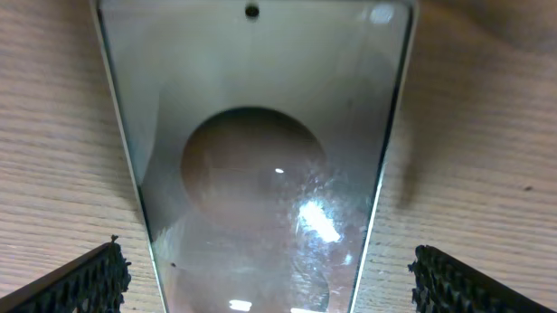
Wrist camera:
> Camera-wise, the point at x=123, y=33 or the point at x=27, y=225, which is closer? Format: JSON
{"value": "point at x=123, y=33"}
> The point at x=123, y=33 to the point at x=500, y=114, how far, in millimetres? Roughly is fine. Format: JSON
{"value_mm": 111}
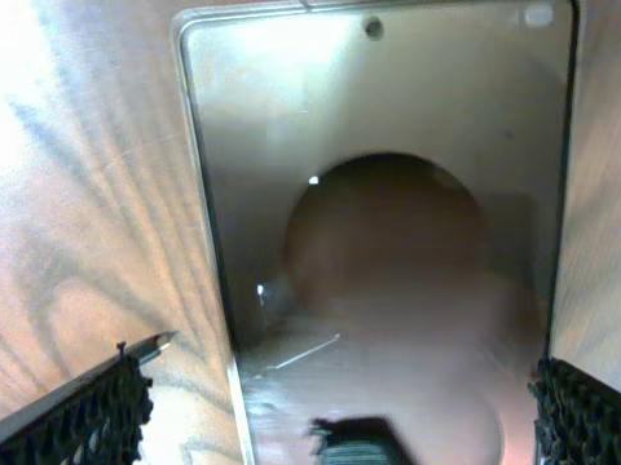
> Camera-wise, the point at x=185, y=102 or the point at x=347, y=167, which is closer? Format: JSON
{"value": "point at x=185, y=102"}
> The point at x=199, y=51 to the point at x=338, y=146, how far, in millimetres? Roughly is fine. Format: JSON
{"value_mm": 72}
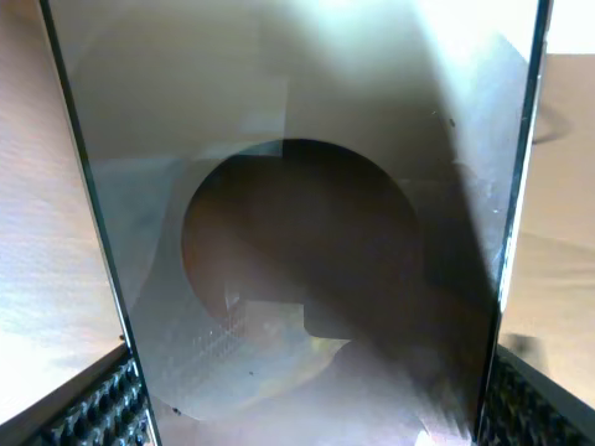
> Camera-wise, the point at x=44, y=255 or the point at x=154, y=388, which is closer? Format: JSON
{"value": "point at x=154, y=388"}
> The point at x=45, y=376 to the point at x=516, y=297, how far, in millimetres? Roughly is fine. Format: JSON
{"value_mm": 871}
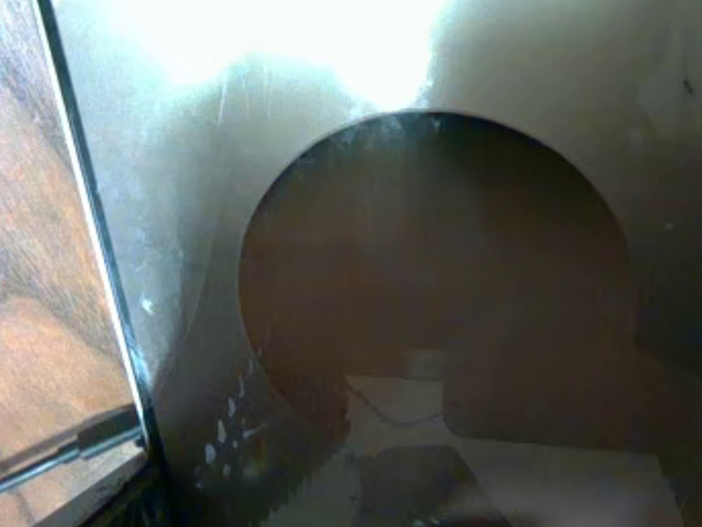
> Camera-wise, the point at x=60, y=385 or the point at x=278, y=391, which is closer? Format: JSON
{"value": "point at x=278, y=391"}
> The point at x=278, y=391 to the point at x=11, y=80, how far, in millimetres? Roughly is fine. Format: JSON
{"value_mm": 131}
